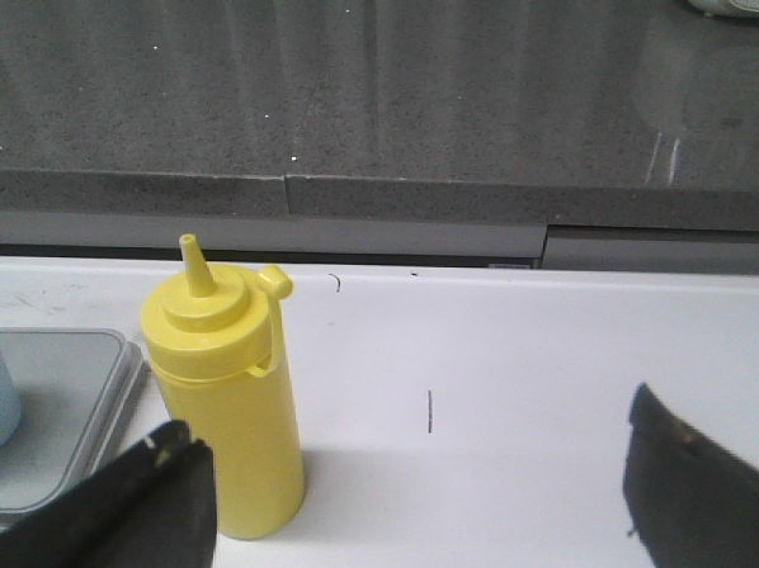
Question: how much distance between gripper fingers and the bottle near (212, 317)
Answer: 17.8 centimetres.

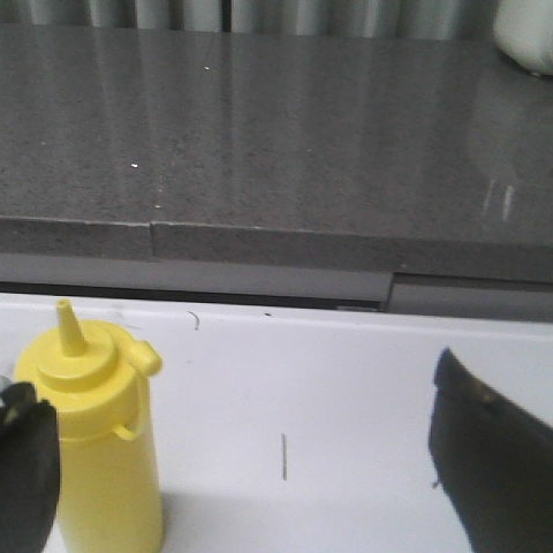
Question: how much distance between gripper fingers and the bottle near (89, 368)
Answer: 15.8 centimetres.

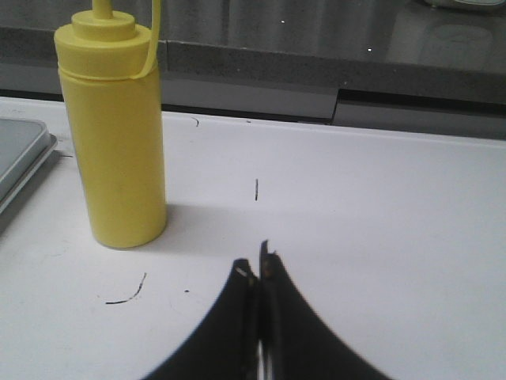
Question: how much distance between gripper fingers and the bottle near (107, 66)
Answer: 17.5 centimetres.

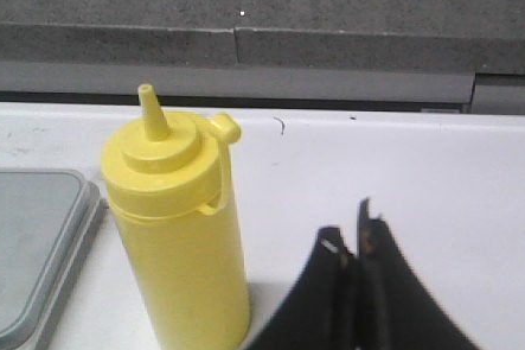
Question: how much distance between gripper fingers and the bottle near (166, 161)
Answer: 18.2 centimetres.

